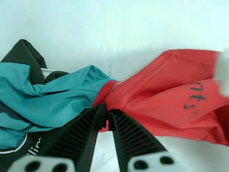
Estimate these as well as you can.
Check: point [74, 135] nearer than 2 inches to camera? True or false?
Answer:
False
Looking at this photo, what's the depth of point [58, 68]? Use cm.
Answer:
27.2
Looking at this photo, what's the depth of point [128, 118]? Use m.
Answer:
0.113
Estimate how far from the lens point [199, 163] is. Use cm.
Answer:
24.9
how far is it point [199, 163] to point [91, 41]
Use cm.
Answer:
25.6
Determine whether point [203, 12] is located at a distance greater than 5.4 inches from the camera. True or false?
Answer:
True
